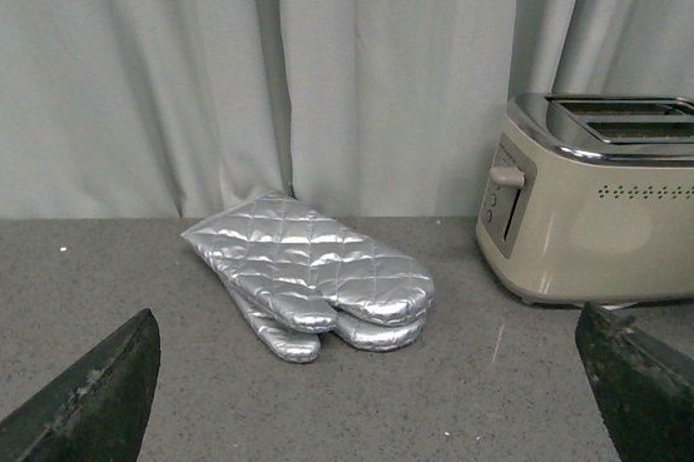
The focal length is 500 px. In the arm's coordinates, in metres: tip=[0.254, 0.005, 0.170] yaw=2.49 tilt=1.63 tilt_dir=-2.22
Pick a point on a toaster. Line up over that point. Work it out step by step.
Toaster: pixel (603, 203)
Spot straight below the gripper: below the image
Gap right in the image ≈ 0.257 m
Gap up in the image ≈ 0.329 m
Image right, in the arm's axes = (cos(yaw), sin(yaw)) = (cos(2.49), sin(2.49)) = (-0.795, 0.606)
Image up, in the arm's axes = (-sin(yaw), cos(yaw)) = (-0.606, -0.795)
Move = gap right × image right + gap up × image up = 0.257 × (-0.795, 0.606) + 0.329 × (-0.606, -0.795) = (-0.404, -0.106) m
Goal = tip + move = (0.254, 0.005) + (-0.404, -0.106) = (-0.150, -0.101) m
Length of the move = √((-0.404)² + (-0.106)²) = 0.418 m
Lined up already (within 0.02 m)? 0.418 ≥ 0.02, so no
